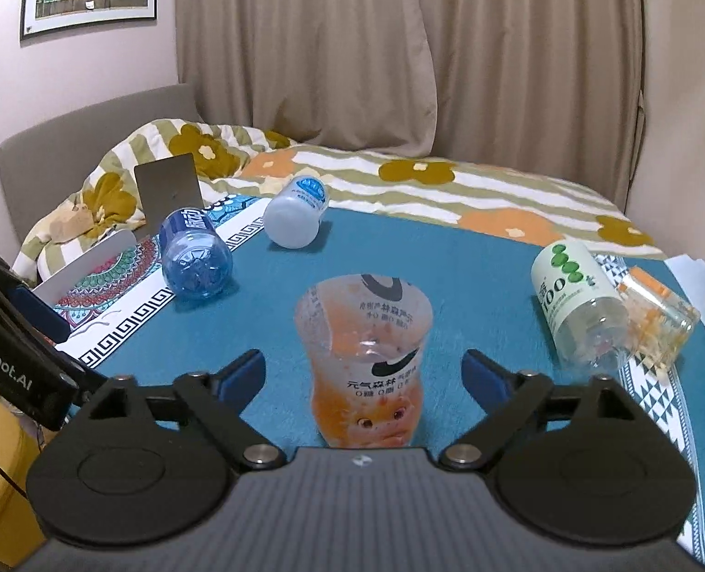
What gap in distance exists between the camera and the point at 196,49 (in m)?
1.352

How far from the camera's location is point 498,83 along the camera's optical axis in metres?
1.150

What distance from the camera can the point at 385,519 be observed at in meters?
0.042

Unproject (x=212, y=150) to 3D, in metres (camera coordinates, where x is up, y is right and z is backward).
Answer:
(0.556, -0.581, -1.256)

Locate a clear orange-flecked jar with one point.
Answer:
[655,324]

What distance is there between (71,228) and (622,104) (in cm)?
209.1

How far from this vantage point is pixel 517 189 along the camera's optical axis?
98.7 cm

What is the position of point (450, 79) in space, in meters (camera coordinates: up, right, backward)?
(0.855, 0.406, -1.198)

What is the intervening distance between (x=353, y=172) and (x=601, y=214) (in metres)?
0.860

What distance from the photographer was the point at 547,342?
0.241 meters

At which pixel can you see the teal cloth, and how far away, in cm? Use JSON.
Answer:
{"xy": [471, 289], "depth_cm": 30.3}

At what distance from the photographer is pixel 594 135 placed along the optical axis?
108.6cm

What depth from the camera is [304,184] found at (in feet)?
1.192

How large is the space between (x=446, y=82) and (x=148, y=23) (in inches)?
58.79

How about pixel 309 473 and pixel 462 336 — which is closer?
pixel 309 473

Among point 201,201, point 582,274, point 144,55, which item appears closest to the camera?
point 582,274

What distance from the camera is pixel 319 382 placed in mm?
145

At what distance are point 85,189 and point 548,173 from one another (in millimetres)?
1854

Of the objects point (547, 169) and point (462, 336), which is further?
point (547, 169)
